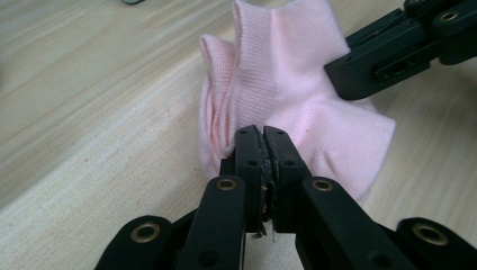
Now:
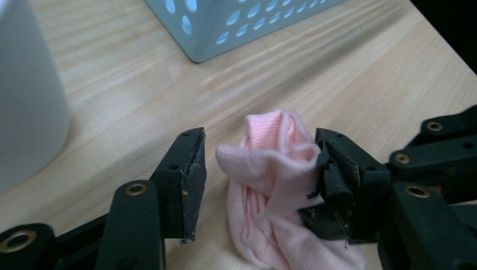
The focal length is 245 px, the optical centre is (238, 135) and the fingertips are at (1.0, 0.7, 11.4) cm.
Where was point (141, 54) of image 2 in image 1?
[71, 4]
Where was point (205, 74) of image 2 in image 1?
[142, 14]
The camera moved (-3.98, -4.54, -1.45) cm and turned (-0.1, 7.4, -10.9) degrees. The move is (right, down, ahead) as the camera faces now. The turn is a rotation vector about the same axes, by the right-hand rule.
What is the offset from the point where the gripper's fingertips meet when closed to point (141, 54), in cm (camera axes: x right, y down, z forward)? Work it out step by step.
Same point in image 1: (71, 4)
Lens distortion: small
With the camera's turn undone = (71, 4) rotated by (0.1, -7.4, 10.9) degrees = (52, -45)
Parallax in y = -45 − 54 = -99 px
Pixels from centre = -45 − 135 = -180 px
Depth = (focal length × move down − pixels from centre × move ahead) / parallax = (245 × (-4.54) − (-180) × (-1.45)) / (-99) = (-1112.3 − 261) / (-99) = -1373.3 / (-99) = 13.9 cm
Right of the camera = (x − centre x) × depth / focal length = (141 − 238) × 13.9 / 245 = -5.5 cm
Down from the camera = (y − centre y) × depth / focal length = (54 − 135) × 13.9 / 245 = -4.6 cm
From the fingertips = (right, down, depth) − fingertips = (-5.5, -4.6, 13.9) − (1.0, 0.7, 11.4) = (-6.5, -5.3, 2.5) cm
If I closed now, would that point be between the fingertips? no
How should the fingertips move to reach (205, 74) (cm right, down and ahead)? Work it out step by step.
Same point in image 1: (142, 14)
Lens distortion: small
With the camera's turn undone = (142, 14) rotated by (0.1, -7.4, 10.9) degrees = (130, -13)
Parallax in y = -13 − 74 = -87 px
Pixels from centre = -13 − 135 = -148 px
Depth = (focal length × move down − pixels from centre × move ahead) / parallax = (245 × (-4.54) − (-148) × (-1.45)) / (-87) = (-1112.3 − 214.6) / (-87) = -1326.9 / (-87) = 15.3 cm
Right of the camera = (x − centre x) × depth / focal length = (205 − 238) × 15.3 / 245 = -2.1 cm
Down from the camera = (y − centre y) × depth / focal length = (74 − 135) × 15.3 / 245 = -3.8 cm
From the fingertips = (right, down, depth) − fingertips = (-2.1, -3.8, 15.3) − (1.0, 0.7, 11.4) = (-3.1, -4.5, 3.9) cm
If I closed now, would that point be between the fingertips? no
